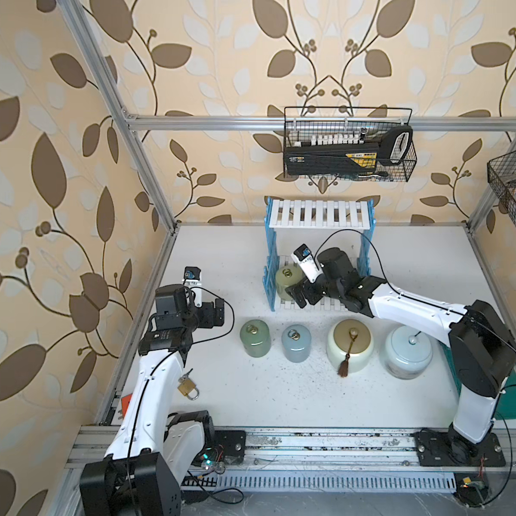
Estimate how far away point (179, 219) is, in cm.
126.2
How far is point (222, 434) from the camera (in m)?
0.768
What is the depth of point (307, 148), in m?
0.836
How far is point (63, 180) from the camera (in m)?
0.732
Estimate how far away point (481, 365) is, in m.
0.476
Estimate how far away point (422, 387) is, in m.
0.860
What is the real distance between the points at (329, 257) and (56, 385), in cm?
67.6
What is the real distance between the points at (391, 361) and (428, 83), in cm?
74.9
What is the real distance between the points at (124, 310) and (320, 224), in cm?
66.1
